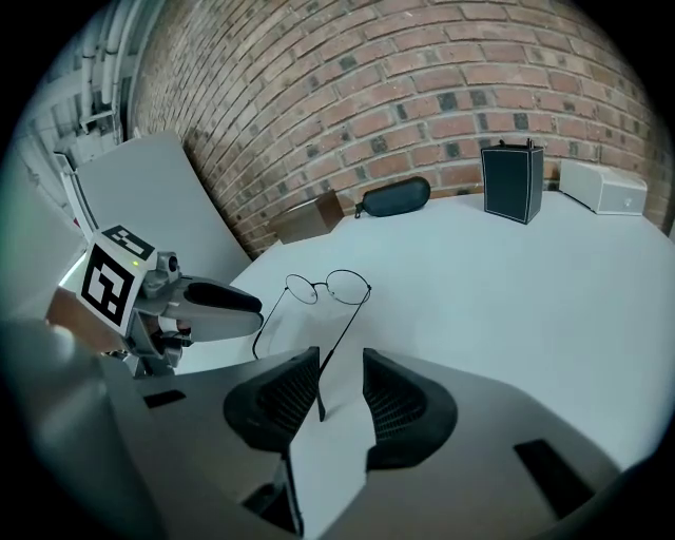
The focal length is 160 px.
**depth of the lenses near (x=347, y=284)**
24.0 cm

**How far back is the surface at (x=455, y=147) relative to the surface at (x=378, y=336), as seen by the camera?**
11.7 cm

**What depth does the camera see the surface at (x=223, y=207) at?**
71.1 cm

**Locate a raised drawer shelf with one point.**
not in frame

